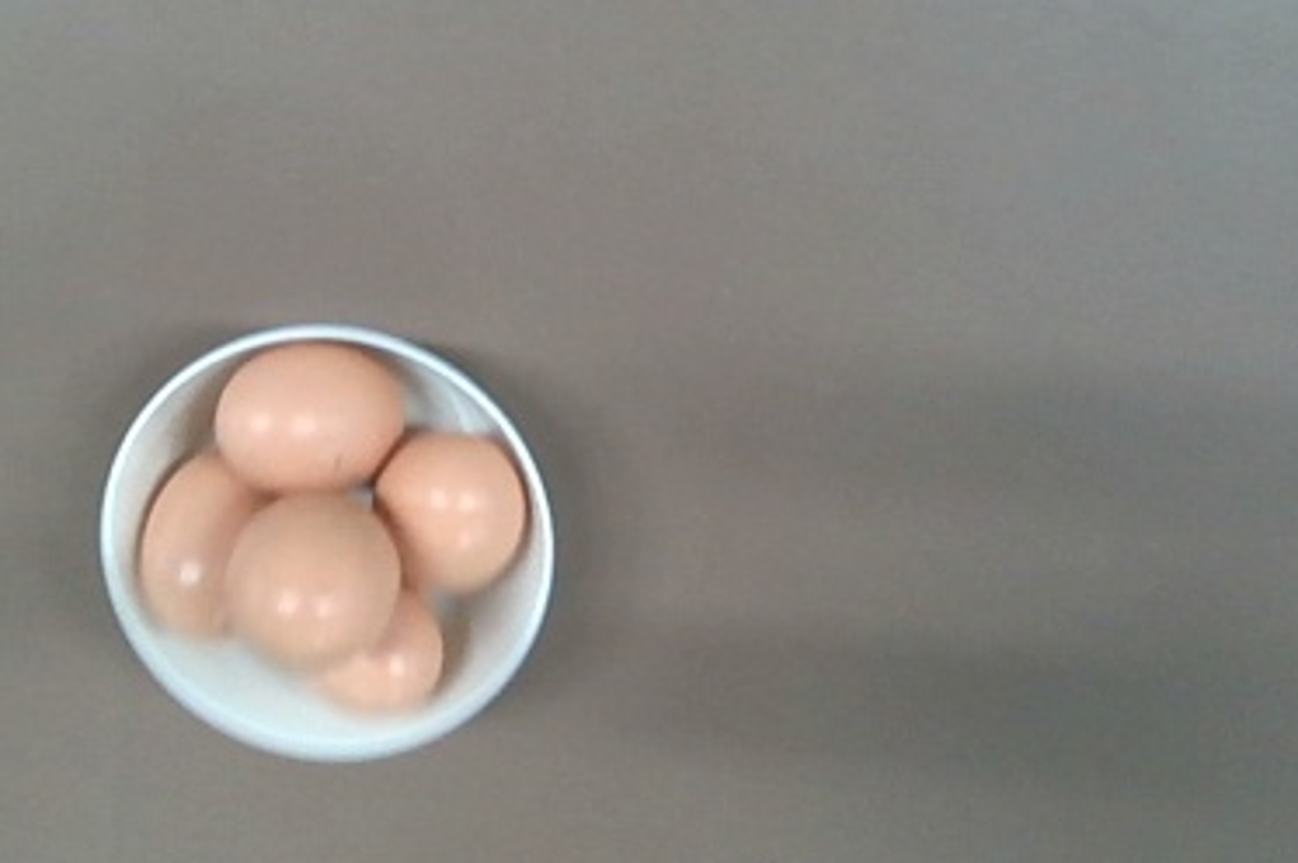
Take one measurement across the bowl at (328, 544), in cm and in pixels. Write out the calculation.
True size ≈ 12.2 cm
Edges: (102, 542), (551, 542)
Size in pixels = 551 - 102 = 449 px
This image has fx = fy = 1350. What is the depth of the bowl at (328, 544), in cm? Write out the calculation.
Distance from the camera = focal length · true size / size in pixels = 1350 · 12.2 / 449 = 36.7 cm
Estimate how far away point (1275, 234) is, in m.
0.368
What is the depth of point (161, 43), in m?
0.371
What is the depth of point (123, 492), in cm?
36.6
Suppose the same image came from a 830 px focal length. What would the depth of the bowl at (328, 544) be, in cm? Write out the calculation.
Distance from the camera = focal length · true size / size in pixels = 830 · 12.2 / 449 = 22.6 cm
